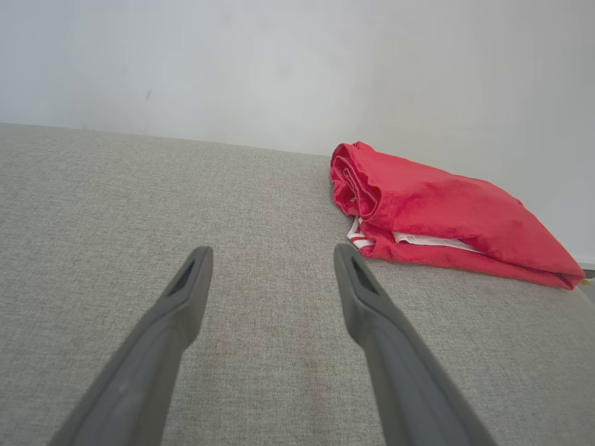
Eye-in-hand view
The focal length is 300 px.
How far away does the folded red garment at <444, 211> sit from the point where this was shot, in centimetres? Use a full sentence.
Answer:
The folded red garment at <444, 211> is at a depth of 25 cm.
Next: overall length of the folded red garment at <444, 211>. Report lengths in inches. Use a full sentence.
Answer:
The length of the folded red garment at <444, 211> is about 9 in.
